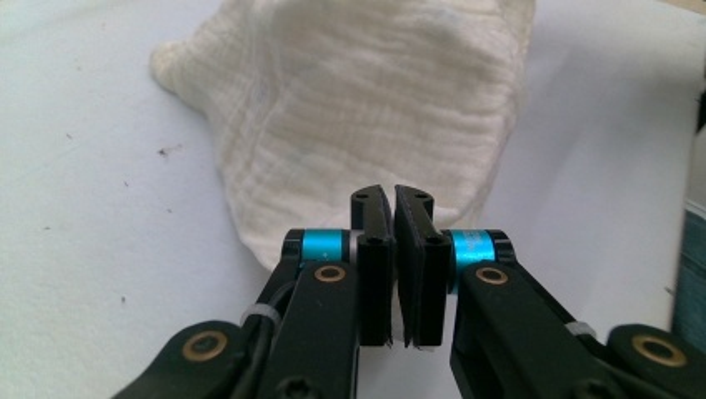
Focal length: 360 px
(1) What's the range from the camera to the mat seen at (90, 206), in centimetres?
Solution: 18.2 centimetres, roughly.
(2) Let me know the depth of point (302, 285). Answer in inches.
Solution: 2.7 inches.
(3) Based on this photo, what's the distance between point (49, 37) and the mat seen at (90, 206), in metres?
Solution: ~0.184 metres
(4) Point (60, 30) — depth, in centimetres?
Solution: Close to 27.8 centimetres.
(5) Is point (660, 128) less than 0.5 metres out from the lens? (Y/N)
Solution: Y
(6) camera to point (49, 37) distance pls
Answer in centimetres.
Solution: Close to 27.2 centimetres.
